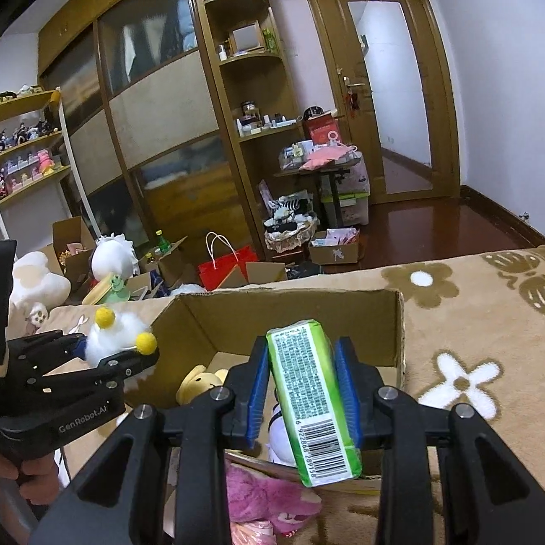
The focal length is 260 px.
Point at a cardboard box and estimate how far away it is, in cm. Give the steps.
Position in the image: (339, 254)
Endpoints: (310, 255), (358, 251)
Size in the image = sqrt((358 - 310)**2 + (255 - 251)**2) = 48 px
Real size ~ 23.3 cm
Depth = focal length * real size / size in the image = 260 * 23.3 / 48 = 126.2 cm
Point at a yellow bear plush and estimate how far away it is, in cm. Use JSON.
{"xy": [199, 381], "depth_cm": 24.7}
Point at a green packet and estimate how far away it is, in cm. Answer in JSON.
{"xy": [299, 351], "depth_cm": 10.7}
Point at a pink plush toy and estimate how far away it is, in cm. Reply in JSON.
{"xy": [255, 496], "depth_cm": 11.6}
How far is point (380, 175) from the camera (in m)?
1.731
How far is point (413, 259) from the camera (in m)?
1.216
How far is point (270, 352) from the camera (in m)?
0.108
